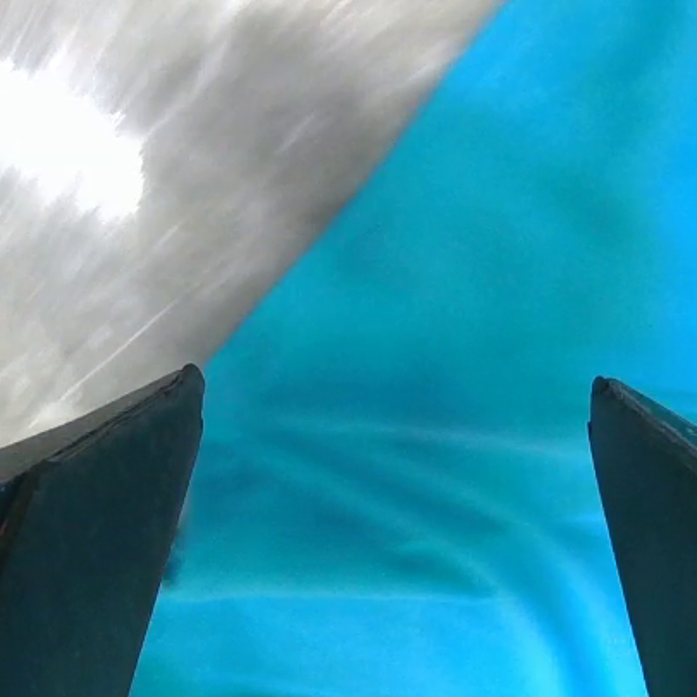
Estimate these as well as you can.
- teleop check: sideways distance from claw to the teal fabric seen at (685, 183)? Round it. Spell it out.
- right by eight centimetres
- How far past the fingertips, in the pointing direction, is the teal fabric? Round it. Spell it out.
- seven centimetres
